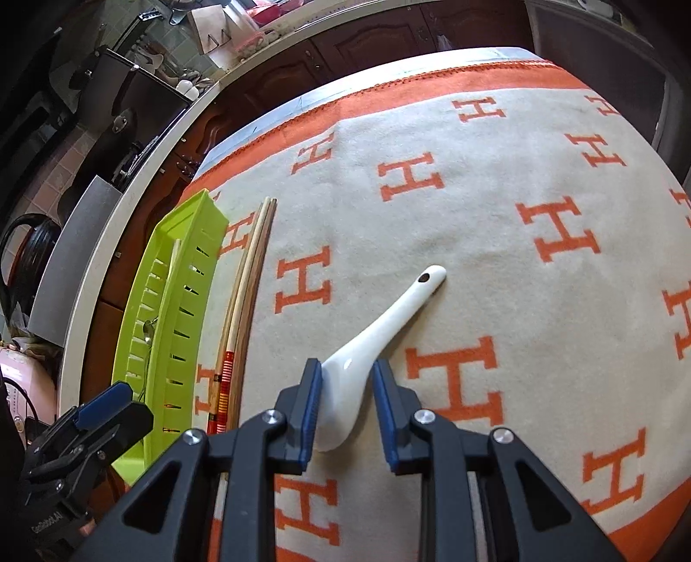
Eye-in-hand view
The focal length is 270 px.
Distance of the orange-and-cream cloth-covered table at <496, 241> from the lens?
Approximately 13.2 centimetres.
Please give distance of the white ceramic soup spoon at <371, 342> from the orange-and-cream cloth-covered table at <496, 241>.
Approximately 9.2 centimetres.
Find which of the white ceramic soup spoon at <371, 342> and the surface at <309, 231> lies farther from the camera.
The surface at <309, 231>.
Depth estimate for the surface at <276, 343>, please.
Approximately 16.9 centimetres.
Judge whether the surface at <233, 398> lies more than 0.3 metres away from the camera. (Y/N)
N.
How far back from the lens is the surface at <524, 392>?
Approximately 9.8 centimetres.
